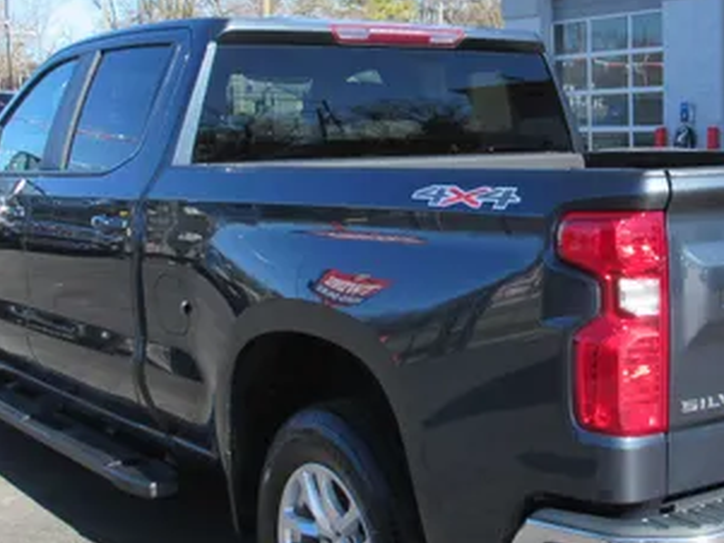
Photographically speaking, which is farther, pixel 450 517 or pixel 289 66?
pixel 289 66

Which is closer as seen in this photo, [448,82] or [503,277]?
[503,277]

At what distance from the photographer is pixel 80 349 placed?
5.19 metres

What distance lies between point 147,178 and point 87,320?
30.8 inches

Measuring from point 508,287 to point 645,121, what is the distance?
61.1 ft

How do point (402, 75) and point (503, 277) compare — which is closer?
point (503, 277)

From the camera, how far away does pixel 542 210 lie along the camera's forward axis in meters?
2.82

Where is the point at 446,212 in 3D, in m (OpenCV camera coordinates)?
(0.21, -0.15, 3.11)

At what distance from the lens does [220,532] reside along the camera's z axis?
5.31 meters

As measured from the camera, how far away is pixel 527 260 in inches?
112

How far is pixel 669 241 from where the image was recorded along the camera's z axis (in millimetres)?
2716

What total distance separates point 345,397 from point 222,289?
0.58m

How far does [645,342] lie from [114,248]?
8.35ft

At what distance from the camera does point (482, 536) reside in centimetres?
300

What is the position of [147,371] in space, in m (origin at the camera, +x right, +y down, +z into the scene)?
(-0.73, 0.34, 4.60)

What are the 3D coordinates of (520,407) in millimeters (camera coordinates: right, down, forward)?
(359, 307, 2856)

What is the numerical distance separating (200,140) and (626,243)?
2.21 metres

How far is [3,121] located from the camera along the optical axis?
6.41 meters

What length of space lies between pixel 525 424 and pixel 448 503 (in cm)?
36

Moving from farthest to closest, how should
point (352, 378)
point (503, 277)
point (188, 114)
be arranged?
point (188, 114) → point (352, 378) → point (503, 277)

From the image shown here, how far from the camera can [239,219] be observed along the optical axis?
3938 millimetres

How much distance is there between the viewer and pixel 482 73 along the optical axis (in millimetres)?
5219

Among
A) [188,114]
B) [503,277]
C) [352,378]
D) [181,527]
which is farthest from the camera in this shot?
[181,527]
